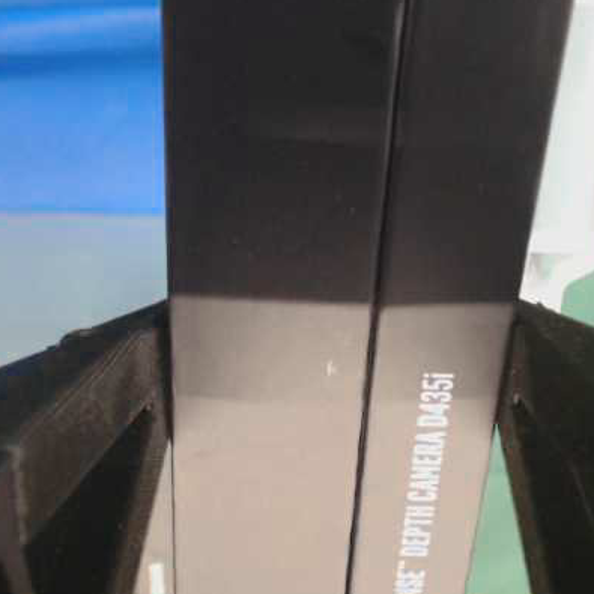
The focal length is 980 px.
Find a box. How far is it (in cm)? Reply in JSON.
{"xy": [360, 220], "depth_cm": 13.6}
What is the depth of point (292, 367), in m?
0.148
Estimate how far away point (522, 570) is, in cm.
52.7
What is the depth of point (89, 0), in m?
0.387
